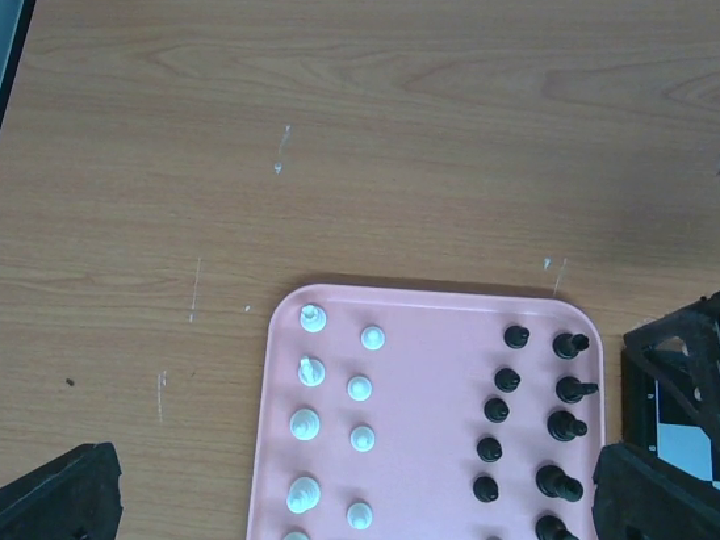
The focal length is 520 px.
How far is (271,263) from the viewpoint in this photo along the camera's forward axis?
0.365 metres

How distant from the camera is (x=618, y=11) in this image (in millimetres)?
412

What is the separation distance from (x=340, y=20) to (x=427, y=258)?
0.677 ft

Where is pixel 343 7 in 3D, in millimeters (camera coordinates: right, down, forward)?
(-13, -210, 417)

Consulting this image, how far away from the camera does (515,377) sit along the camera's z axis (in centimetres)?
33.4

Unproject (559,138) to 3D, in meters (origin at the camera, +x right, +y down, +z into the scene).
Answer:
(0.148, -0.097, 0.385)

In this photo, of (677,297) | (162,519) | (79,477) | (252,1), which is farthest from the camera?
(252,1)

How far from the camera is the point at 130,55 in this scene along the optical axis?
411 mm

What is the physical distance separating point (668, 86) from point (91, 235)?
0.446 meters

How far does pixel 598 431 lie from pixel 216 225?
0.294 metres

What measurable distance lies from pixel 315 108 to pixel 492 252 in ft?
0.561

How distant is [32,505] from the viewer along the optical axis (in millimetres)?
69

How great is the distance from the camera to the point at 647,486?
76mm

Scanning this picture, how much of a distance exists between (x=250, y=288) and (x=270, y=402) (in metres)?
0.081

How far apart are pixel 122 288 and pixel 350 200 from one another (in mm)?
174

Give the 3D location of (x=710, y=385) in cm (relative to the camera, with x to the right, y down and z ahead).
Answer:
(14.5, 4.8, 21.0)

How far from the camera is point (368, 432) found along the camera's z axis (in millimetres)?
330

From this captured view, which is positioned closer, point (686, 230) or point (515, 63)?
point (686, 230)

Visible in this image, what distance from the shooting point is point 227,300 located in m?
0.359

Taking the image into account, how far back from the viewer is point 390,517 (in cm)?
31.9

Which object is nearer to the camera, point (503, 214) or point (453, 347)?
point (453, 347)

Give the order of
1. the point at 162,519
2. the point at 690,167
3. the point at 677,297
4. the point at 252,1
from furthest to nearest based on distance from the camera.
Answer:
the point at 252,1 → the point at 690,167 → the point at 677,297 → the point at 162,519

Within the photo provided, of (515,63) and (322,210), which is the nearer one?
(322,210)
